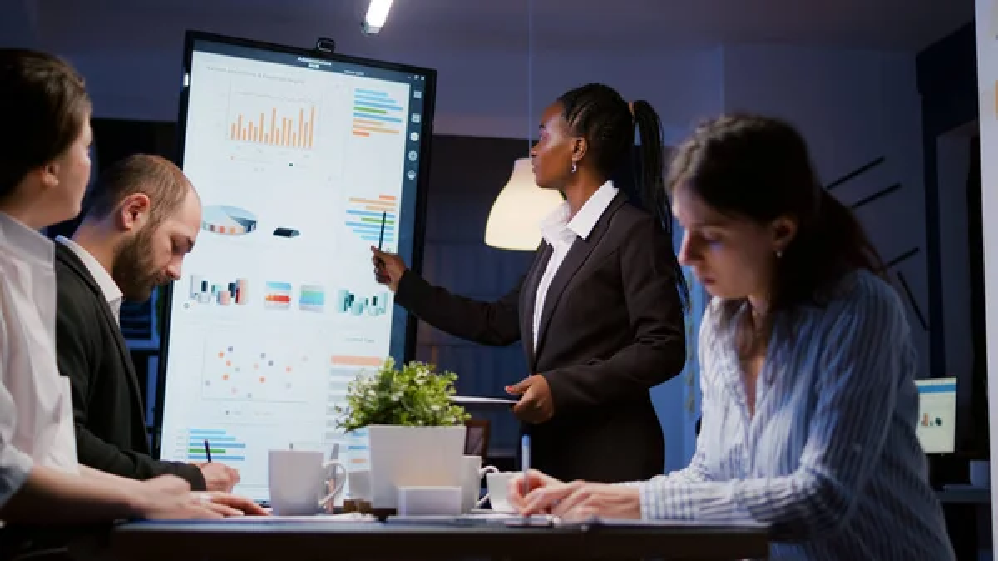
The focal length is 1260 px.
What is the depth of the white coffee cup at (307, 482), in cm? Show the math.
Edge pixels: (268, 481), (345, 481)
Actual size: about 11.1 cm
Size in the image = 345 - 268 = 77 px
Distance = focal length * actual size / size in the image = 1260 * 11.1 / 77 = 181.6 cm
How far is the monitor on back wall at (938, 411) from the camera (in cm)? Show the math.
Edge pixels: (937, 377), (941, 454)
Actual size: about 32.9 cm
Size in the image = sqrt((941 - 937)^2 + (454 - 377)^2) = 77 px
Distance = focal length * actual size / size in the image = 1260 * 32.9 / 77 = 538.4 cm
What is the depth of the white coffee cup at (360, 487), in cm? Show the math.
Edge pixels: (359, 469), (359, 500)
Actual size: about 4.3 cm
Size in the image = 500 - 469 = 31 px
Distance = focal length * actual size / size in the image = 1260 * 4.3 / 31 = 174.8 cm
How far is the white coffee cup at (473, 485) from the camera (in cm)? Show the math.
Edge pixels: (472, 455), (469, 512)
Actual size: about 8.1 cm
Size in the image = sqrt((472 - 469)^2 + (512 - 455)^2) = 57 px
Distance = focal length * actual size / size in the image = 1260 * 8.1 / 57 = 179.1 cm
